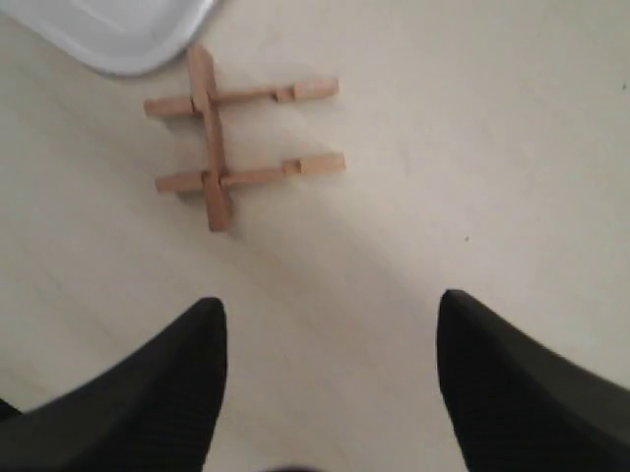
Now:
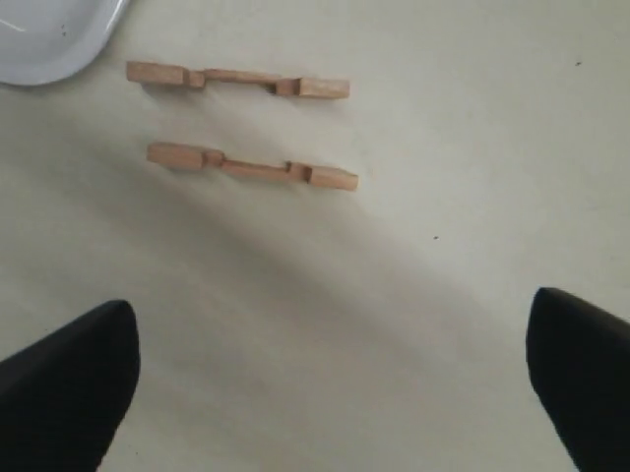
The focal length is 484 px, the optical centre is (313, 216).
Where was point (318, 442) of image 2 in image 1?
[335, 422]
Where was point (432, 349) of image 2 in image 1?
hidden
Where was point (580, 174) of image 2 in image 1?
[614, 193]
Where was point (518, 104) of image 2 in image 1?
[556, 120]
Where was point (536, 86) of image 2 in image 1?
[576, 103]
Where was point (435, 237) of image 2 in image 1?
[466, 238]
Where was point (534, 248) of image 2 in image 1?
[562, 260]
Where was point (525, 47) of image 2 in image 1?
[567, 66]
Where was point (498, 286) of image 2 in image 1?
[523, 293]
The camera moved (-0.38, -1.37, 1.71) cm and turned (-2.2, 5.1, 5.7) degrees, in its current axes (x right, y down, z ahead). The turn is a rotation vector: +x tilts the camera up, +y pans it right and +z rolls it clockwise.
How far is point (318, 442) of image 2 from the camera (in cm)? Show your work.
Match in image 1: (335, 422)
Lens distortion: small
Without the rotation = (335, 422) rotated by (2.2, -5.1, -5.7) degrees = (311, 399)
Shift in y = 399 - 442 = -43 px
Pixels from centre = 399 - 216 = 183 px
Depth = (focal length * move down - pixels from centre * move ahead) / shift = (484 * (-1.37) - 183 * 1.71) / (-43) = (-663.08 - 312.93) / (-43) = -976.01 / (-43) = 22.7 cm
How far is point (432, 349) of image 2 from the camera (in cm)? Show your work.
Match in image 1: hidden, so can't triangulate
Depth by eye ~ 22.8 cm
